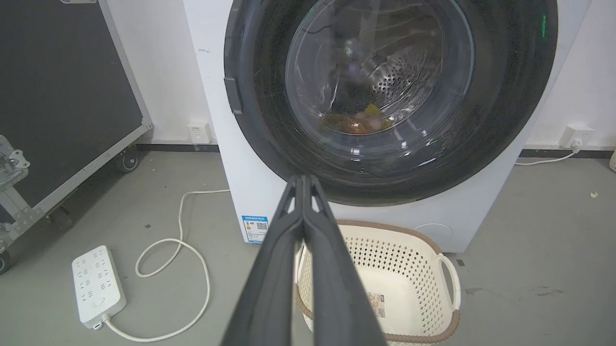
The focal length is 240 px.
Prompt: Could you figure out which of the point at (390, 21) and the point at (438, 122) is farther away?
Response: The point at (438, 122).

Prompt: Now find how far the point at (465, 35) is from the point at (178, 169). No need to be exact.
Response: 112 cm.

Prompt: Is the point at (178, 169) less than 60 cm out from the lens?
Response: Nope.

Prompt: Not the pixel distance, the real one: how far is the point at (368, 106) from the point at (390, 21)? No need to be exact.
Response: 15 cm.

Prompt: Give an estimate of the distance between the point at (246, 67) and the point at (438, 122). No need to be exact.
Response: 35 cm.

